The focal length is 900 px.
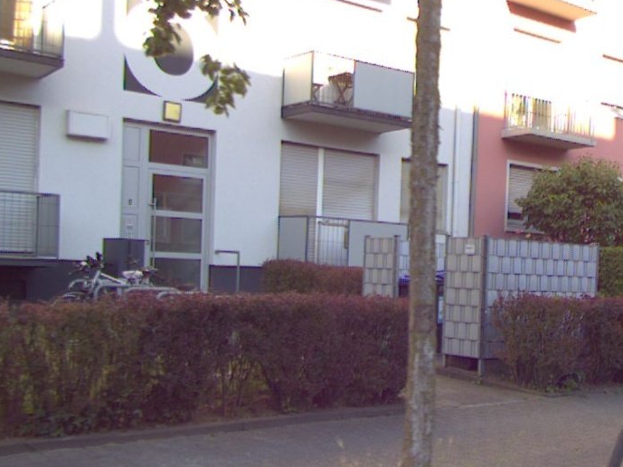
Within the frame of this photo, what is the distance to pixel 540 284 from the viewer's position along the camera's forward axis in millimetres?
11070

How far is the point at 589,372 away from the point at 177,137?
30.9ft

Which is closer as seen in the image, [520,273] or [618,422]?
[618,422]

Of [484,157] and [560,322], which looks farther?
[484,157]

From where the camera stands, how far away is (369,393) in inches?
347

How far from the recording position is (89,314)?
6.71 m

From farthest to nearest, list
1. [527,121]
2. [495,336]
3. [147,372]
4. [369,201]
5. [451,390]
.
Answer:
[527,121]
[369,201]
[495,336]
[451,390]
[147,372]

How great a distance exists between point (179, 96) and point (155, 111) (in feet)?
1.65

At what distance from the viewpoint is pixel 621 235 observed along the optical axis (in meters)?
17.6

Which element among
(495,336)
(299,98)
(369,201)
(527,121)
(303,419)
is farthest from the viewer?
(527,121)

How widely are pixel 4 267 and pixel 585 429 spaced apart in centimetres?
938

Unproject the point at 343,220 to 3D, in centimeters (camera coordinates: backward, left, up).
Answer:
(-1723, -65, 23)

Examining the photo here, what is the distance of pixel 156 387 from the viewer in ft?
23.6

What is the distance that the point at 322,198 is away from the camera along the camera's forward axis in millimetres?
17122

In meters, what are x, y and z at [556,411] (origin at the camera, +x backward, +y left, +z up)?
(-8.53, -2.41, -1.68)

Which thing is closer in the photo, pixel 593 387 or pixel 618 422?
pixel 618 422

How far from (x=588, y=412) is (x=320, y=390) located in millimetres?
2680

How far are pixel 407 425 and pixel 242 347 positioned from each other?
1574 millimetres

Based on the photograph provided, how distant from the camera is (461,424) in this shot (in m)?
7.84

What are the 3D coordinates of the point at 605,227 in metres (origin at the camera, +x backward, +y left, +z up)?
(-17.39, -5.86, 0.14)

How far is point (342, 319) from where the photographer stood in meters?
8.03

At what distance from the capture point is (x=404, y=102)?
16.8 metres

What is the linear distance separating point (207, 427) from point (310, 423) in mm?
891
